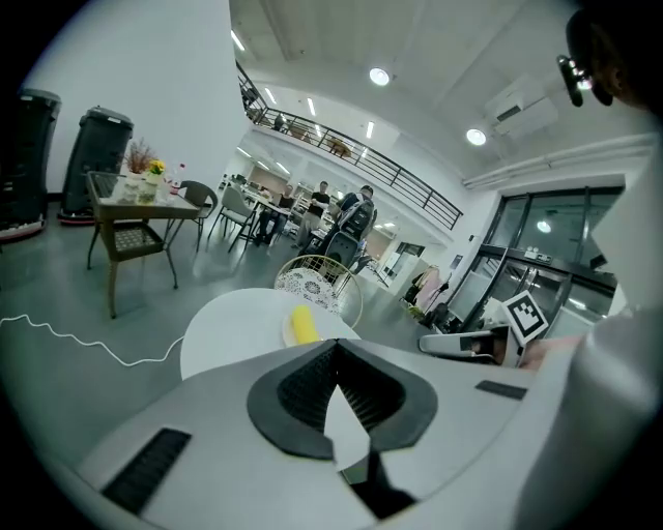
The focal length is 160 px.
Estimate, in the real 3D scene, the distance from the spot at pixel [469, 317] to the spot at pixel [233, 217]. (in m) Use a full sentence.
Measured point to point, the spot at pixel [469, 317] and the spot at pixel [233, 217] are 5.10 m apart.
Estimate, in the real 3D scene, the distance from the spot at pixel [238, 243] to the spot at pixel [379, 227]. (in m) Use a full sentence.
Measured point to point, the spot at pixel [238, 243] and the spot at pixel [379, 227] are 4.62 m apart.
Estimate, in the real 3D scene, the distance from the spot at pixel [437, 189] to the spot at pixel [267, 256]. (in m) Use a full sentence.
Measured point to point, the spot at pixel [437, 189] and the spot at pixel [267, 256] are 5.36 m apart.
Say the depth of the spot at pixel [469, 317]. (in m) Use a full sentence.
The camera is separated from the spot at pixel [469, 317] by 2.96 m.
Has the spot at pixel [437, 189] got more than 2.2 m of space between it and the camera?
Yes
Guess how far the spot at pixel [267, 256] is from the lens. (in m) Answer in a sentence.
The distance between the camera and the spot at pixel [267, 256] comes out to 2.44 m.
